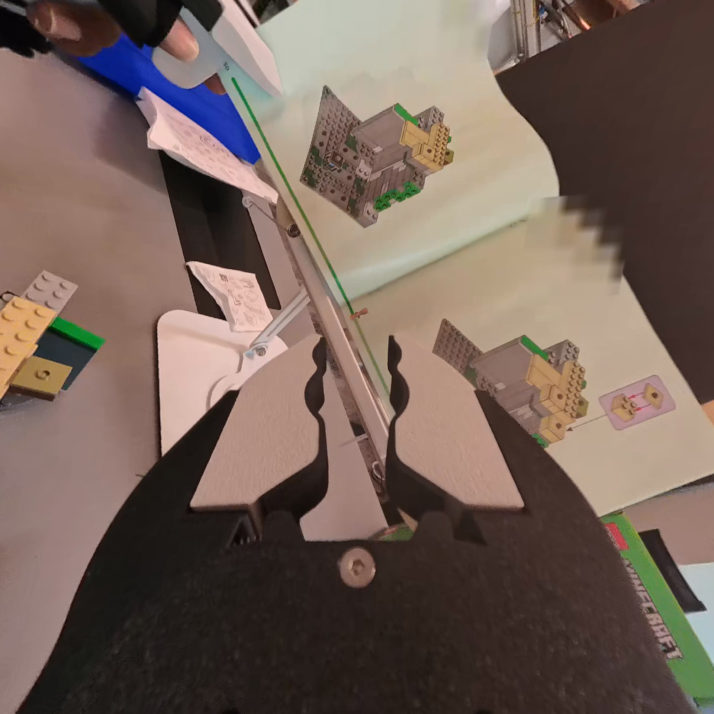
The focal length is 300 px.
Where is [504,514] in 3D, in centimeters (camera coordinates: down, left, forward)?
(3.2, -3.0, 6.1)

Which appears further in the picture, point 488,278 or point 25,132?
point 25,132

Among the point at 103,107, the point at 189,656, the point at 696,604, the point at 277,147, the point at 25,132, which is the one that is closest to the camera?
the point at 189,656

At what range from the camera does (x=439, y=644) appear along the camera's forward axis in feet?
0.136

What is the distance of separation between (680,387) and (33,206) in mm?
510

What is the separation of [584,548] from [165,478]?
87 mm

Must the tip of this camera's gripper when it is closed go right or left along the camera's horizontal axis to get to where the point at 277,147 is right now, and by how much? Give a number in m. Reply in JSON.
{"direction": "left", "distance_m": 0.057}

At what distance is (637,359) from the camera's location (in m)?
0.189

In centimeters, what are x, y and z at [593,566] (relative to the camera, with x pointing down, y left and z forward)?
(3.7, -4.2, 5.3)

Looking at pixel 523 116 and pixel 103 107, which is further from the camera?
pixel 103 107

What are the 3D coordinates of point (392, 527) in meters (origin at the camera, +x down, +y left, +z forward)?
(0.229, -0.047, 0.404)

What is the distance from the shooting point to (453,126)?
0.214 meters

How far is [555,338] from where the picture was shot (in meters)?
0.196

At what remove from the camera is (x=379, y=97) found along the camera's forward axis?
0.210 metres

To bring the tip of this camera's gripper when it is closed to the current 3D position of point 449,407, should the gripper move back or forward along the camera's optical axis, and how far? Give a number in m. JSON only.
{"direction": "back", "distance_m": 0.057}

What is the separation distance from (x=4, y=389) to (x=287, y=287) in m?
0.393

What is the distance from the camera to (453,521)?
0.064 metres

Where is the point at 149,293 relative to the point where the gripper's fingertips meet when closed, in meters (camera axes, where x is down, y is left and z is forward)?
(-0.056, 0.213, 0.163)

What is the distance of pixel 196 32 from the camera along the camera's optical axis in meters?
0.169

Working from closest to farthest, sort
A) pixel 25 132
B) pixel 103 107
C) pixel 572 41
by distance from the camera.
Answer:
pixel 572 41
pixel 25 132
pixel 103 107

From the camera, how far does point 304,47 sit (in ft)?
0.638

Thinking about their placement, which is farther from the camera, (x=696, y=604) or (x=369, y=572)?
(x=696, y=604)

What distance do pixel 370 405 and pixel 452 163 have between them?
180 mm

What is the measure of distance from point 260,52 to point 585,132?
0.233 metres

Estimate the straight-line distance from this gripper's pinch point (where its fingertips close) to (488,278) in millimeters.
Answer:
122

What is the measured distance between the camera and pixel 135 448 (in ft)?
0.777

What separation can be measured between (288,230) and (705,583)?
5085 mm
